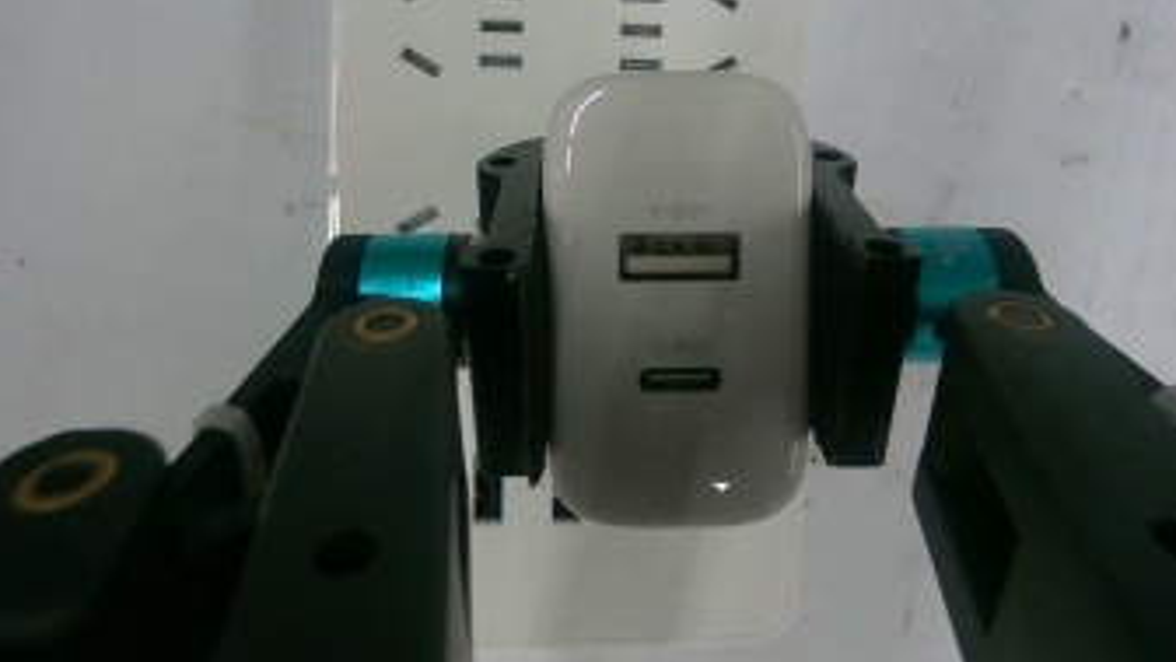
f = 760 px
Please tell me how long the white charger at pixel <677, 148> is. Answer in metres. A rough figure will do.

close to 0.06m

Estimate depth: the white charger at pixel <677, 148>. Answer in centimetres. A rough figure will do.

Close to 9cm.

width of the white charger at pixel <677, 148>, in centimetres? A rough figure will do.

Maybe 3cm.

